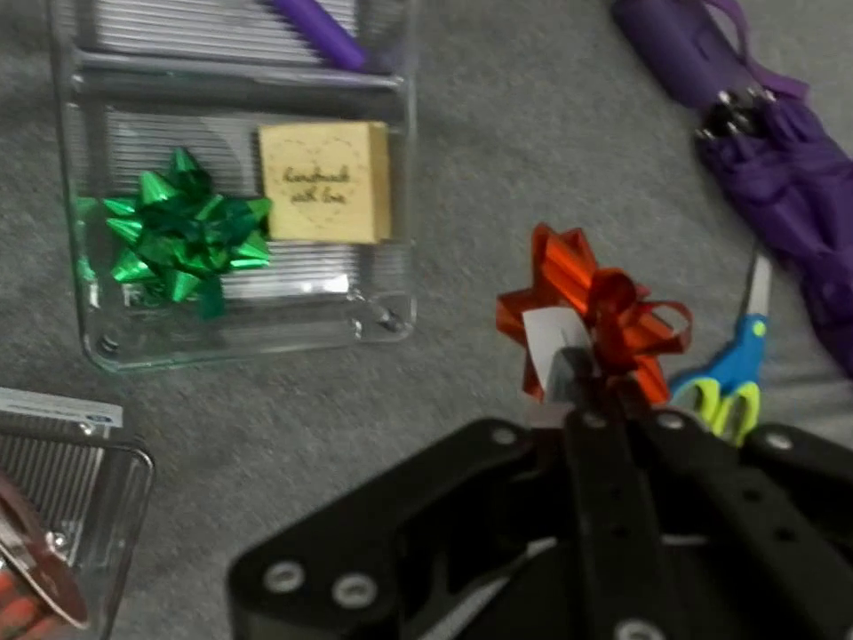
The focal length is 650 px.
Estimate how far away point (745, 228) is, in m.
0.44
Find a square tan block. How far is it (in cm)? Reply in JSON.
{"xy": [327, 182], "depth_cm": 27.9}
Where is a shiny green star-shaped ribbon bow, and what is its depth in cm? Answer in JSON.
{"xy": [188, 228], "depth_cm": 27.6}
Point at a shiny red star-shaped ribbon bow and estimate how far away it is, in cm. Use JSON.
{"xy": [624, 330], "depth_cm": 15.3}
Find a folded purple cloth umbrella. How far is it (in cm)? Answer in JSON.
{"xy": [845, 239], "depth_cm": 42.7}
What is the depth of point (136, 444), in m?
0.30
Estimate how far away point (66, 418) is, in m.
0.25
